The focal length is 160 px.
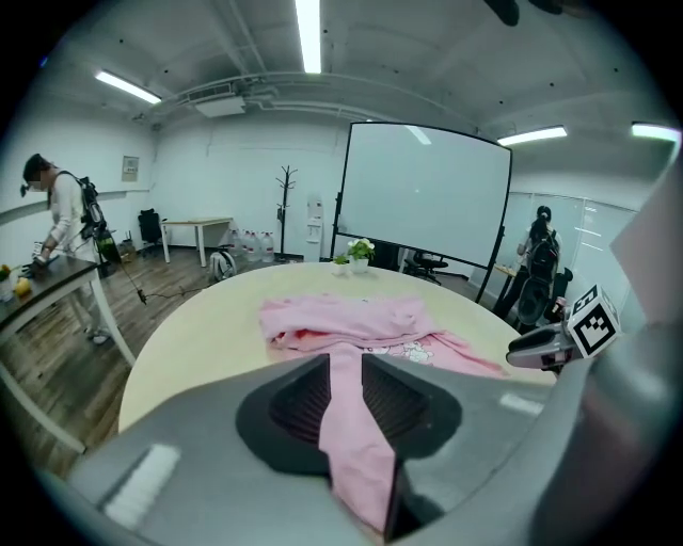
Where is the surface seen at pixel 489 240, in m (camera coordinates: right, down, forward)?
(1.004, -0.248, 0.876)

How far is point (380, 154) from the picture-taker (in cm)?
95.8

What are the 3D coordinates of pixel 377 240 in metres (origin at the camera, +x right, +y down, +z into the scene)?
(0.251, -0.268, 1.175)

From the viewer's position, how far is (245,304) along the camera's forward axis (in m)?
0.360

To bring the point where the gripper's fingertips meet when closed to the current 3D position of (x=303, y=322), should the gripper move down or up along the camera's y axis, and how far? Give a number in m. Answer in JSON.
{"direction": "down", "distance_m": 0.025}

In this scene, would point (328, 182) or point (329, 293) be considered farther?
point (328, 182)

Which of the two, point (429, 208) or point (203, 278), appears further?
point (203, 278)

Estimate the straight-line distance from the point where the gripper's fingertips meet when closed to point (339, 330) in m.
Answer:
0.170

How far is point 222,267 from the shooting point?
1.723 meters

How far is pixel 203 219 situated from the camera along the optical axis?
88.89 inches

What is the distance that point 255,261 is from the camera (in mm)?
2707

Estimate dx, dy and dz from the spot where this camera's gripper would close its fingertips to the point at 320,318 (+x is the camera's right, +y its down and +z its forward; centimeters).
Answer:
(-5.2, 2.7, 19.0)

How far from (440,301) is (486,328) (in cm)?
18.7

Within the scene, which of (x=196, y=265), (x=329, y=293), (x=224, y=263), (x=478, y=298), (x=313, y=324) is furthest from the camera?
(x=196, y=265)

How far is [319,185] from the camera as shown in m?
2.663

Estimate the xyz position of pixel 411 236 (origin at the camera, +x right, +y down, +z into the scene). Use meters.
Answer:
(0.479, -0.284, 1.075)

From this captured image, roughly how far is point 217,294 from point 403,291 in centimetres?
60.5

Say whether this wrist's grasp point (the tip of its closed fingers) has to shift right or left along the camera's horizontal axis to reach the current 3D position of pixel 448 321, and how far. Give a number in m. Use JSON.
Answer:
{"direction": "right", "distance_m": 0.299}

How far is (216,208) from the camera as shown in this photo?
2583mm

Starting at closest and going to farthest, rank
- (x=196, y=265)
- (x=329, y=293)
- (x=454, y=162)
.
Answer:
(x=329, y=293) < (x=454, y=162) < (x=196, y=265)

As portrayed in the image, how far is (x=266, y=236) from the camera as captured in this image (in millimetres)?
2747

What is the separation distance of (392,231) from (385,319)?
3.062ft

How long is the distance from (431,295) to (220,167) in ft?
12.868

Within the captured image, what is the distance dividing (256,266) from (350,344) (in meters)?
2.723

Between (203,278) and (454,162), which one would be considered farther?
(203,278)

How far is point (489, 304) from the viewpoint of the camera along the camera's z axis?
2.435 m

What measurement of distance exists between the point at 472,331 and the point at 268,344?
1.684 feet
